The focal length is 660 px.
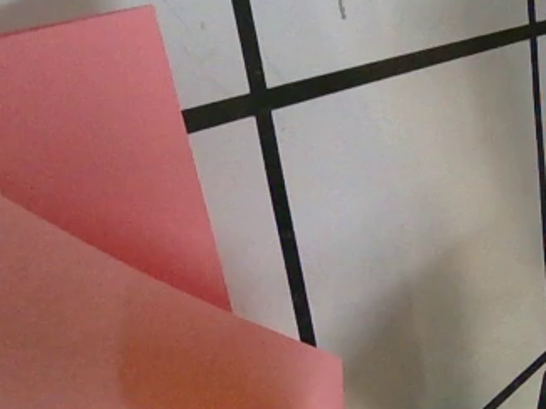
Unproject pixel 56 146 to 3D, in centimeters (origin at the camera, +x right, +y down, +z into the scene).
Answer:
(-3.1, -0.8, 9.9)

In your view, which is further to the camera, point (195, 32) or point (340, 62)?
point (340, 62)

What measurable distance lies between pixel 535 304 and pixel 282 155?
0.112 meters

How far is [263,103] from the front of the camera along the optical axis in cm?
12.3

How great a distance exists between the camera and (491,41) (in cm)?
17.0

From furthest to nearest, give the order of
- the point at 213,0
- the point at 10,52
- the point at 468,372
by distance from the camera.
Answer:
the point at 468,372, the point at 213,0, the point at 10,52

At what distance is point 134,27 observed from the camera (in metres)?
0.105

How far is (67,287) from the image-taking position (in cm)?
9.6

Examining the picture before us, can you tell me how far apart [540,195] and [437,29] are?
0.221 ft

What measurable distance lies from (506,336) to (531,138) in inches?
2.27

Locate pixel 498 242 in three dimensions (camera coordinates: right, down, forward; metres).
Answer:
(0.063, 0.010, 0.179)

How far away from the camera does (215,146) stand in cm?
11.6

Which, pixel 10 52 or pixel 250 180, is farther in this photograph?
pixel 250 180

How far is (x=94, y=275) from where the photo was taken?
9.9 cm

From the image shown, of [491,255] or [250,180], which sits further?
[491,255]

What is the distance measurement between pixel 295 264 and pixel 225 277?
0.056ft

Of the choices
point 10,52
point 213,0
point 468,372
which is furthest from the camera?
point 468,372

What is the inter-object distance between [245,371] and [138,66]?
53 mm

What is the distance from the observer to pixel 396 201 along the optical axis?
14.9 cm

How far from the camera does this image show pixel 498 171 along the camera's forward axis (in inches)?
6.95

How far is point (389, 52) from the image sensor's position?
0.144m

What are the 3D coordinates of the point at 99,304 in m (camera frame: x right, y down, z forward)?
(-0.025, 0.015, 0.099)

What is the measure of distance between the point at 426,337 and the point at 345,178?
5.0 cm
